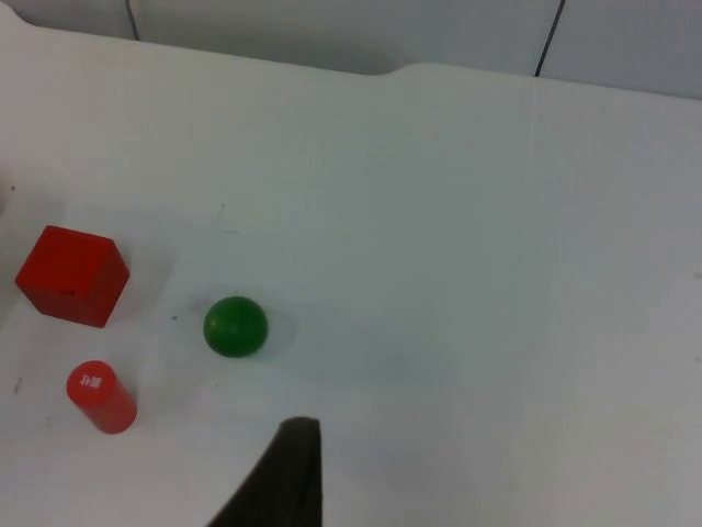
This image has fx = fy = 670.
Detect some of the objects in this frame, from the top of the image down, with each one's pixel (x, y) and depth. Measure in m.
- red cube: [71, 276]; 0.452 m
- green ball: [236, 326]; 0.455 m
- red cylinder: [94, 388]; 0.402 m

